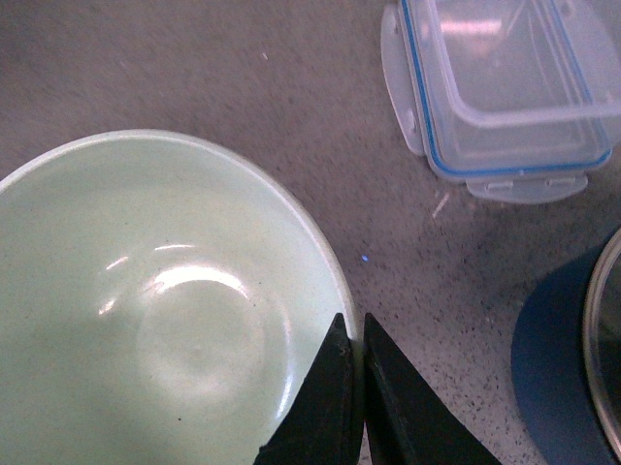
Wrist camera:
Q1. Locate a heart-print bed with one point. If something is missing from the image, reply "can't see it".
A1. can't see it

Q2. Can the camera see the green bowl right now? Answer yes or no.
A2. Yes.

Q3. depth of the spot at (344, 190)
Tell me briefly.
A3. Somewhere near 28.3 cm.

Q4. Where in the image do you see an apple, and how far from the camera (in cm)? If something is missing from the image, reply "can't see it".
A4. can't see it

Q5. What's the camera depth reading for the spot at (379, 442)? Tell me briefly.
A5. Maybe 7.6 cm.

